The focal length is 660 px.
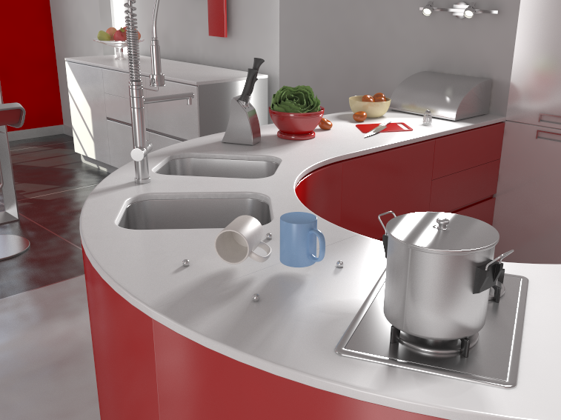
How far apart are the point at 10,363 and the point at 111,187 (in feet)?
3.75

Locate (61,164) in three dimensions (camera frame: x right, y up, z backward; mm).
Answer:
(-1865, 383, -5703)

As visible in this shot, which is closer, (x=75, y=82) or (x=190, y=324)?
(x=190, y=324)

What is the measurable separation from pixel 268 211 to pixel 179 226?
28cm

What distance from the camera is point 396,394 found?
99 centimetres

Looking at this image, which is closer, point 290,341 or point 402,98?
point 290,341

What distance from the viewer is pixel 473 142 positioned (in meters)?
3.07

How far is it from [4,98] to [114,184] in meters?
4.95

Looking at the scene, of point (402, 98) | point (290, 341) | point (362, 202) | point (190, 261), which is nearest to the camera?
point (290, 341)

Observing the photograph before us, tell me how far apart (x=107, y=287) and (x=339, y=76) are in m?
2.82

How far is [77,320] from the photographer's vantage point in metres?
3.06

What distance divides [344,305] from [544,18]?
228 cm

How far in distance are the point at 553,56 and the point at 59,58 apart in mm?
5041

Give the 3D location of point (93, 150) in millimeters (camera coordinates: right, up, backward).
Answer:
(-1539, 485, -5498)

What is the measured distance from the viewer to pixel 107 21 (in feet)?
19.4

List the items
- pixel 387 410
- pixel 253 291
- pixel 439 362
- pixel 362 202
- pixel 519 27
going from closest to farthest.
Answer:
1. pixel 387 410
2. pixel 439 362
3. pixel 253 291
4. pixel 362 202
5. pixel 519 27

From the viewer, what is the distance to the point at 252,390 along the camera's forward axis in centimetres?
112

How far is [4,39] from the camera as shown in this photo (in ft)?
20.7

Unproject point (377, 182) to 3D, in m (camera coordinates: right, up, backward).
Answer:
(0.39, 0.11, -2.63)

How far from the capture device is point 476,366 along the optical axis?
1058 millimetres

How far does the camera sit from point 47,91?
6678 mm

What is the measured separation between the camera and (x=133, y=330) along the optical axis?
1.34 metres
